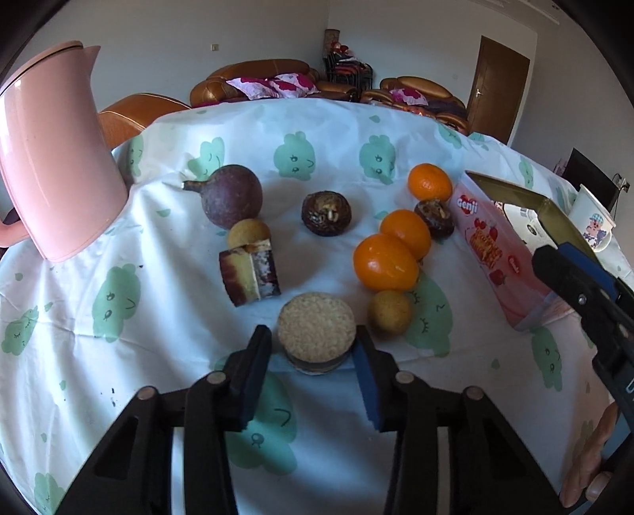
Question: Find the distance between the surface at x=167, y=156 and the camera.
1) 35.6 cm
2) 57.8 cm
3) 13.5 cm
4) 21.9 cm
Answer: 4) 21.9 cm

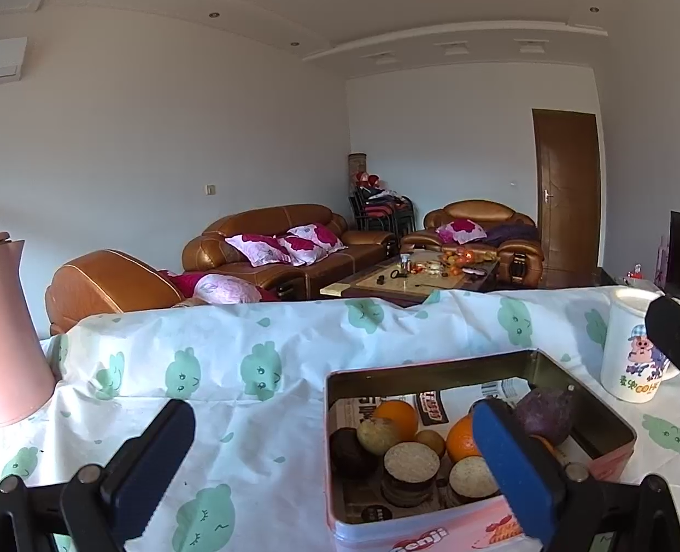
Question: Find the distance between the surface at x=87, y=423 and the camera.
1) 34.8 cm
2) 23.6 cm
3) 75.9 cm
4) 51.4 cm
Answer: 2) 23.6 cm

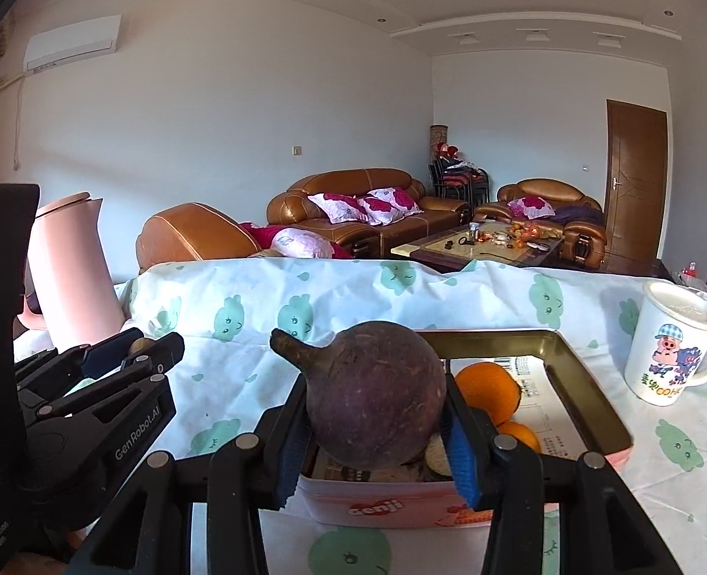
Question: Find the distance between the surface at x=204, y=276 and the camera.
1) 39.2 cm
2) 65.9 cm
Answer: 1) 39.2 cm

